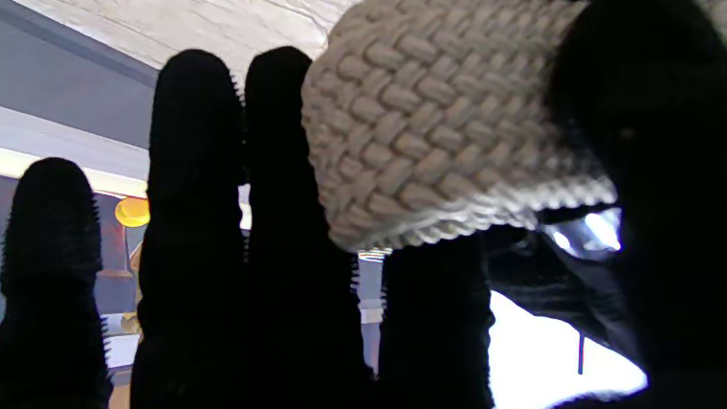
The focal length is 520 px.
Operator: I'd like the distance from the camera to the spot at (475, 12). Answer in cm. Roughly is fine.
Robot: 9 cm
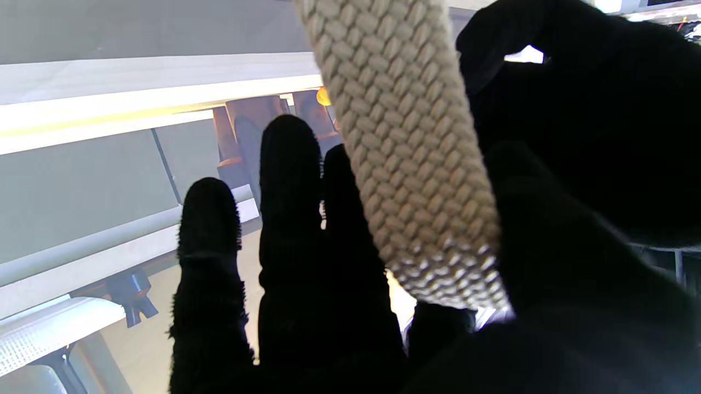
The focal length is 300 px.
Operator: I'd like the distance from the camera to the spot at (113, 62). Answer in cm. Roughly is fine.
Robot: 29 cm
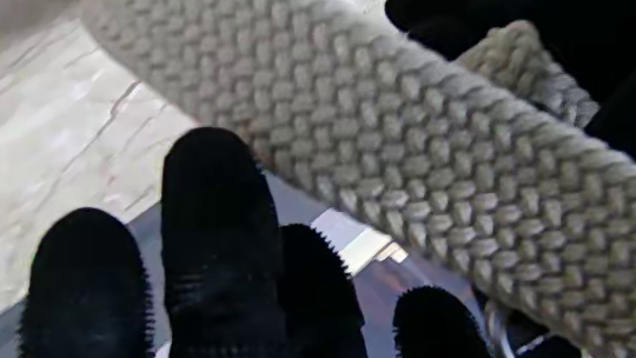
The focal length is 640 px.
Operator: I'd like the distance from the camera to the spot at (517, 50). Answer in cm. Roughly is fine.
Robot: 13 cm
